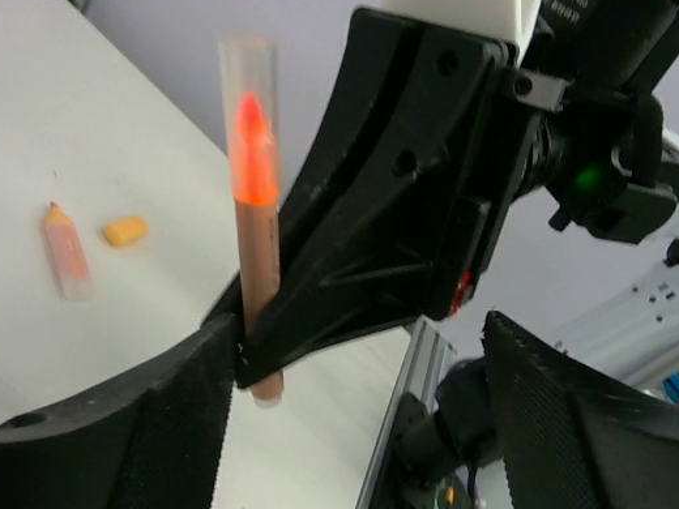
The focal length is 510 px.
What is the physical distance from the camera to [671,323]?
0.425m

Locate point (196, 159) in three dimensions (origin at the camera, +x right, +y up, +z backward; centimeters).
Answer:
(-19.1, 12.7, -69.9)

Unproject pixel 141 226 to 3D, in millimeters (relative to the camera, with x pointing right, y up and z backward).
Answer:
(-195, 28, -515)

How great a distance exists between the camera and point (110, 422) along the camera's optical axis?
0.077 m

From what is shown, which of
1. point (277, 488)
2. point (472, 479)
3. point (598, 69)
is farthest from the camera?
point (472, 479)

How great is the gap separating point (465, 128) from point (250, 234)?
76 millimetres

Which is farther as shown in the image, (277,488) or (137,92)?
(137,92)

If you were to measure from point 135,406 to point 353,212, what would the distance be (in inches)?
3.51

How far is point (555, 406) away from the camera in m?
0.092

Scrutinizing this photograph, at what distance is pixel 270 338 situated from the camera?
150 millimetres

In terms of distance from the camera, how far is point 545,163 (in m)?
0.231

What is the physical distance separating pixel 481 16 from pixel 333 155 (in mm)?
67

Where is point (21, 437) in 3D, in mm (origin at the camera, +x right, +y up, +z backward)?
(-39, -23, -64)

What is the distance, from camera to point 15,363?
354 millimetres

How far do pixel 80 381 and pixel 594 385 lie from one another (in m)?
0.376

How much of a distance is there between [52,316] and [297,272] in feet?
1.061

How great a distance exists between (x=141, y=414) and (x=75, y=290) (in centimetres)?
38.6

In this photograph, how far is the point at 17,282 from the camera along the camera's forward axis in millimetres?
396

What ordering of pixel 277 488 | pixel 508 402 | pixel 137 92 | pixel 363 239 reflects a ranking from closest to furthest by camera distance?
pixel 508 402 < pixel 363 239 < pixel 277 488 < pixel 137 92

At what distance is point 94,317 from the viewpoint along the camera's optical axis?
0.422 m

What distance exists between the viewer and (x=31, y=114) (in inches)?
21.18

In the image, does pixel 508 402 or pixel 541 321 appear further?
pixel 541 321

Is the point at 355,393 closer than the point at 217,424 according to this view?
No
